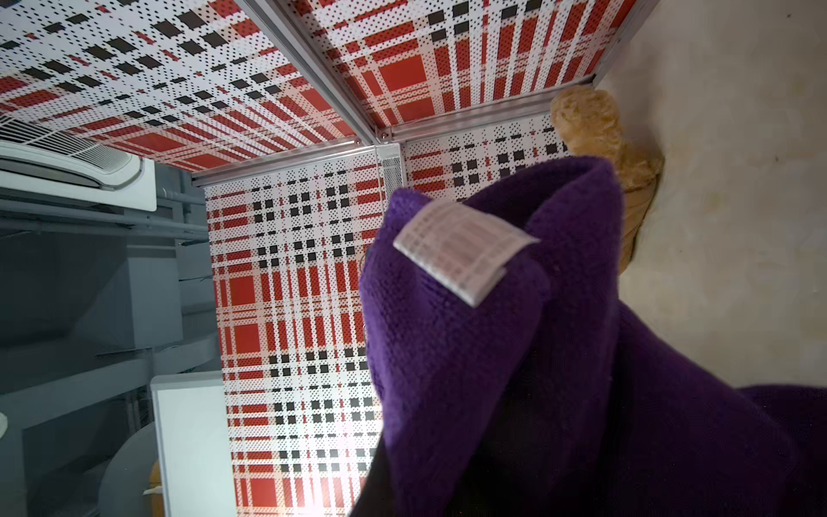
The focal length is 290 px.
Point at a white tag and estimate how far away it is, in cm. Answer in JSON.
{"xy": [461, 243], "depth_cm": 6.9}
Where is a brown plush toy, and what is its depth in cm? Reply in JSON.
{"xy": [584, 108], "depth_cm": 35.5}
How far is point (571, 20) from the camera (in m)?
0.415
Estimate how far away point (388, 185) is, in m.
0.651
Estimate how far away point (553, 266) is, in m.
0.067
